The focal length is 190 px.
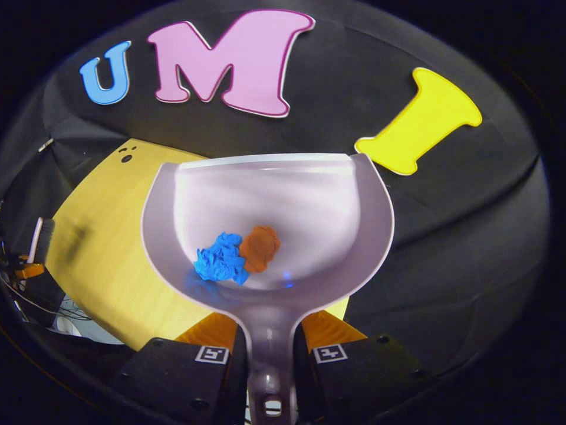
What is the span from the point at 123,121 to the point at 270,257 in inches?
31.56

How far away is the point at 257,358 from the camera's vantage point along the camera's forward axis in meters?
0.071

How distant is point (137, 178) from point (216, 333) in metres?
0.689

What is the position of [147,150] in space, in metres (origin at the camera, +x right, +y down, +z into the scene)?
(-0.565, -0.303, 0.605)

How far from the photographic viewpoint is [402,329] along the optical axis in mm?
432

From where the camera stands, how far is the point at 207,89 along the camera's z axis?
0.981 ft

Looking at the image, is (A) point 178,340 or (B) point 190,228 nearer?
(A) point 178,340

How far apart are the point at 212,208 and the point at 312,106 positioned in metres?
0.286

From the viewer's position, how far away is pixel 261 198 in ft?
0.538

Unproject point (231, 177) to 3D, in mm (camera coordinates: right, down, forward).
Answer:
(-47, -36, 167)

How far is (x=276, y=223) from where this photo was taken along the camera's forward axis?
0.158m

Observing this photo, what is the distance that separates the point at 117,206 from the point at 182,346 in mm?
622

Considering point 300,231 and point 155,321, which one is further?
point 155,321

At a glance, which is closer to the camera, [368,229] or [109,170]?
[368,229]

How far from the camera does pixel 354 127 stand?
31.3cm

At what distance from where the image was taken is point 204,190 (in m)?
0.166

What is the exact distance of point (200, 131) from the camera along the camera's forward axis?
0.455 metres
